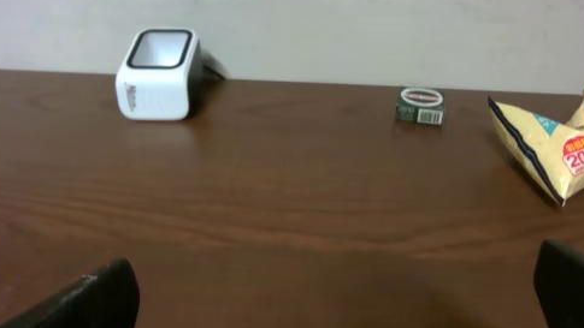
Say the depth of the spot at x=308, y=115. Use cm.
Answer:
52.0
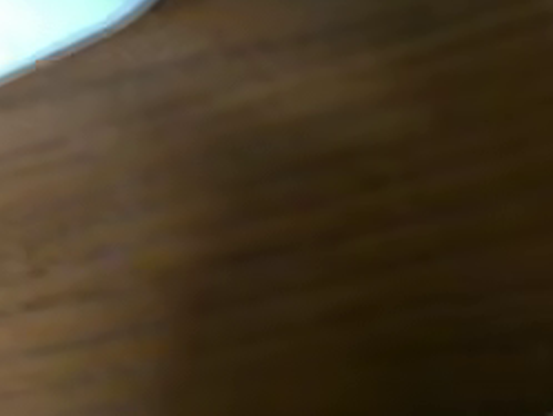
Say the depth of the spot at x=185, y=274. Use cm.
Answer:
11.9
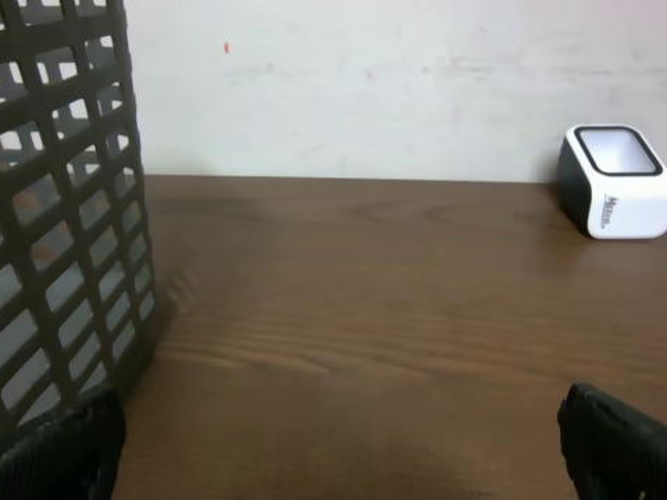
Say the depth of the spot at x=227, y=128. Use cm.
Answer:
60.4
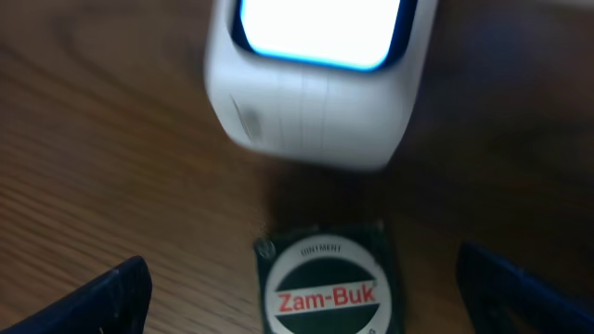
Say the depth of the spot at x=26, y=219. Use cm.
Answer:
18.4
